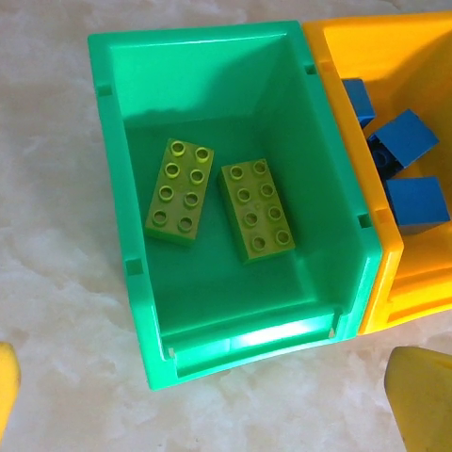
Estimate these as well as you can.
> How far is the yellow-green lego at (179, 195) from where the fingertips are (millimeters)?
It's 149mm.
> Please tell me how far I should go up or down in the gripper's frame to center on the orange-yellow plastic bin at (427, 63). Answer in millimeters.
The gripper should go 63mm up.
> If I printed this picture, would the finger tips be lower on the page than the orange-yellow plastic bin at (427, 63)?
Yes.
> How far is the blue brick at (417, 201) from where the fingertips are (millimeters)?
It's 208mm.
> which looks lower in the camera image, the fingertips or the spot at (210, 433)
In the camera image, the spot at (210, 433) appears lower than the fingertips.
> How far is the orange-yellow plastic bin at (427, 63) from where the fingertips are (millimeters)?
It's 276mm.
